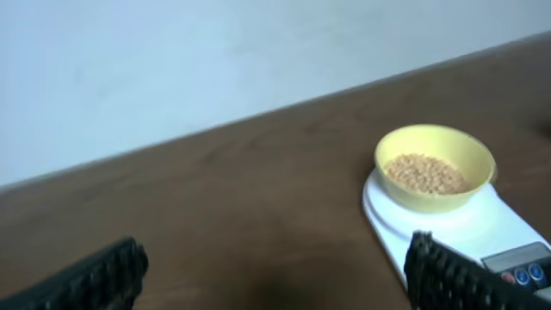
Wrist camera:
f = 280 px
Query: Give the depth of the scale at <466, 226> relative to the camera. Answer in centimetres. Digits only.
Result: 30.2
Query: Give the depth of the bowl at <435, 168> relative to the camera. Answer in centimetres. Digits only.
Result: 34.7
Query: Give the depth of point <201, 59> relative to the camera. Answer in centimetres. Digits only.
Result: 51.5
